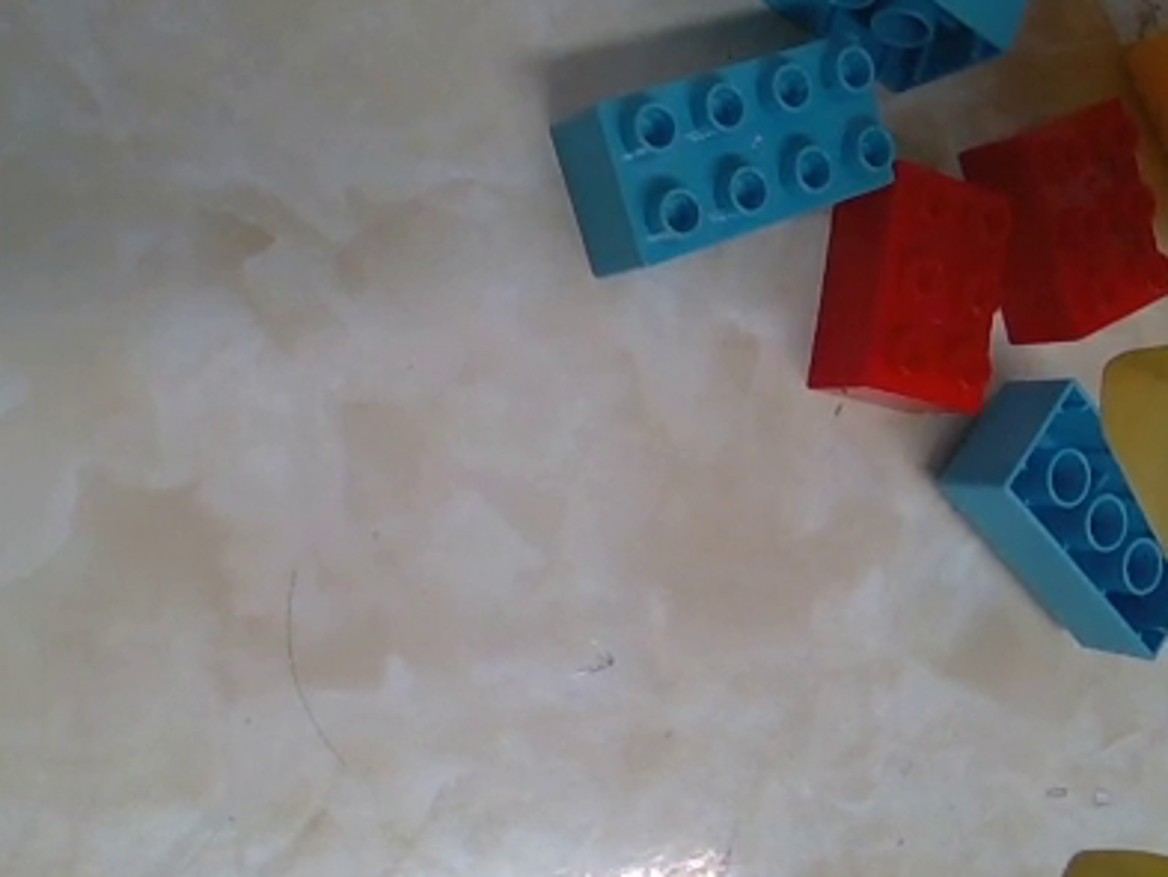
Would lifting the red lego at (916, 248) straight up in the picture leave it on the left side of the image? Answer in JSON.
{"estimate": "no"}
Dragging the red lego at (916, 248) to the left in the image: toward the centre or away from the centre? Answer in JSON.
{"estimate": "toward the centre"}
